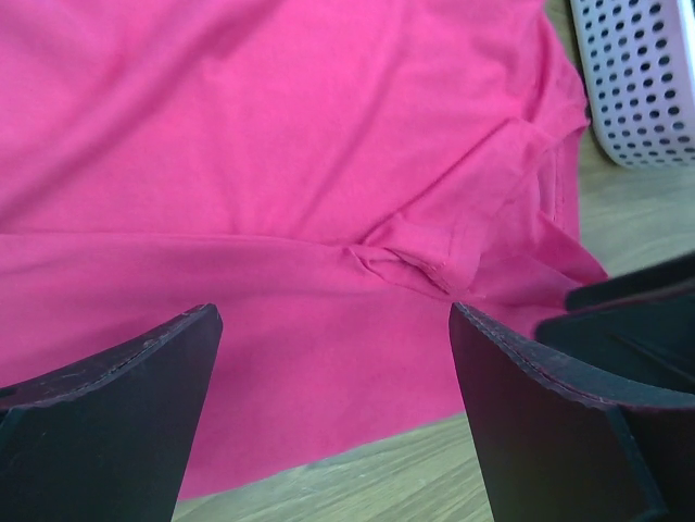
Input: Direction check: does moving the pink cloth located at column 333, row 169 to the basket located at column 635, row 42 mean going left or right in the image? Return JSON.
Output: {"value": "right"}
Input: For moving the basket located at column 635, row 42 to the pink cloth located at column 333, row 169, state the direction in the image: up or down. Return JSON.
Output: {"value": "down"}
